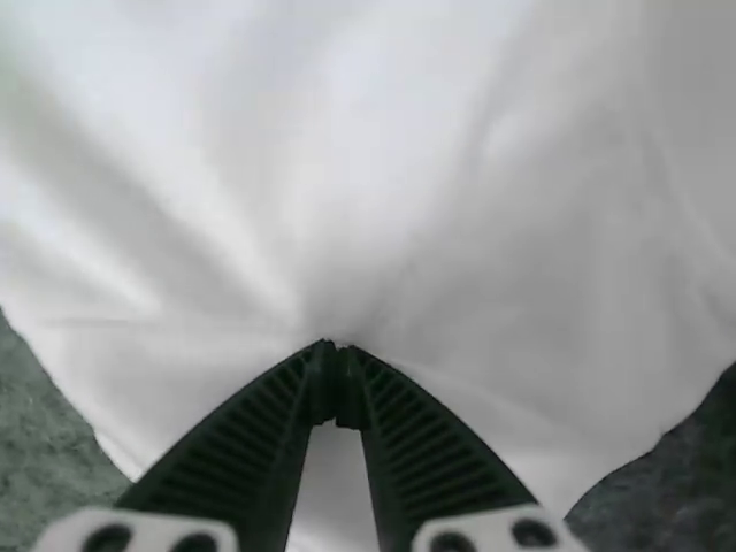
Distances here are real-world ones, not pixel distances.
Going straight from the spot at (519, 510) to the spot at (558, 403) covers 4.7 cm.
In this image, the depth of the spot at (536, 473) is roughly 12.3 cm.
The distance of the spot at (430, 190) from the spot at (717, 44) is about 6.8 cm.
The distance from the camera to the spot at (519, 510) is 7.9 cm.
A straight line from the spot at (512, 368) to the spot at (536, 473) would be 2.6 cm long.
Seen from the camera, the spot at (491, 188) lies at a depth of 11.3 cm.
From the lens, the spot at (430, 190) is about 11.5 cm away.
The spot at (717, 44) lies at roughly 11.0 cm from the camera.
